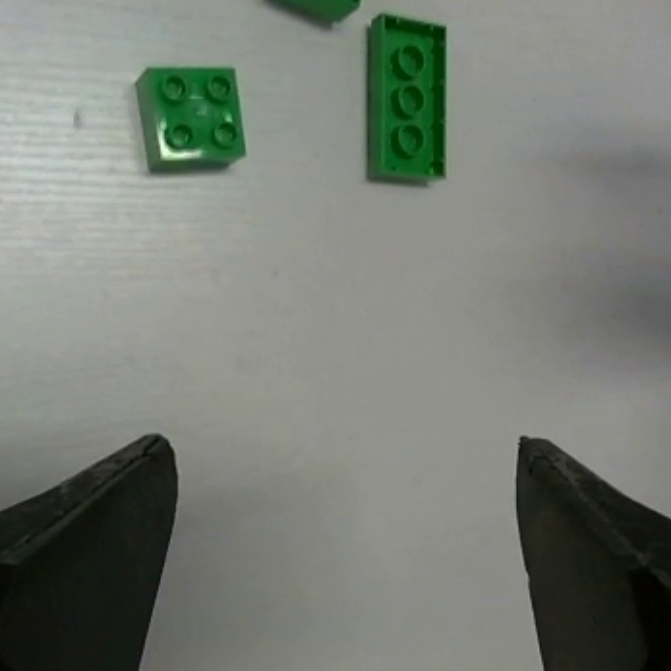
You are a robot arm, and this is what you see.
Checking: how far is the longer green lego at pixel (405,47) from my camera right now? 0.309 metres
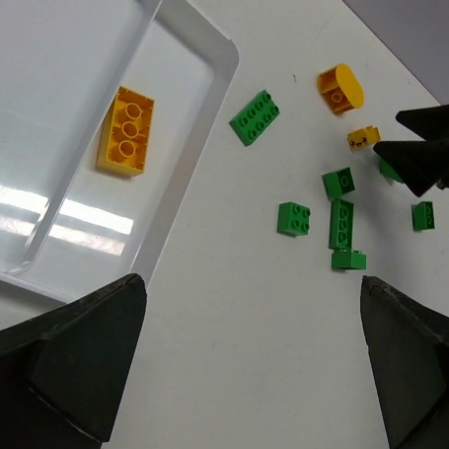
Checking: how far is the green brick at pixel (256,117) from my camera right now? 0.417 metres
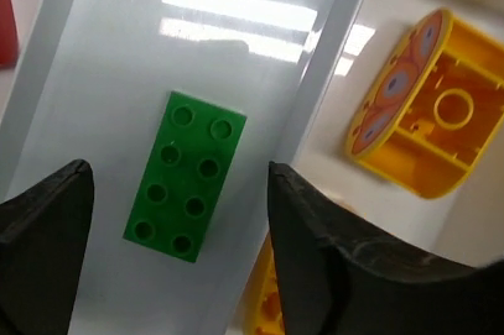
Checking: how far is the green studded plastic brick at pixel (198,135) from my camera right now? 0.190 metres
